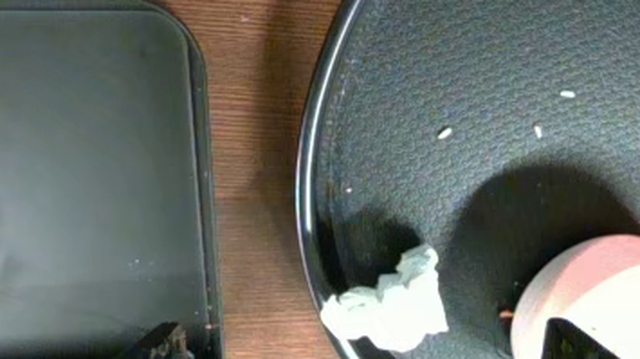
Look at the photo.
**What's farther from the viewpoint: the spot at 516,40 or the spot at 258,278? Return JSON.**
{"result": "spot at 258,278"}

**camera to the spot at 374,289 distance pls
Measure in centimeters. Return JSON.**
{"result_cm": 26.8}

**What's the distance to the spot at 44,334 from the camera position (centimeters)? Return JSON.**
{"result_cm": 28.0}

**the camera and the spot at 363,298 less than 20 cm apart? Return JSON.**
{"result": false}

**What is the depth value of the spot at 550,230 (centimeters)? Return JSON.**
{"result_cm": 28.3}

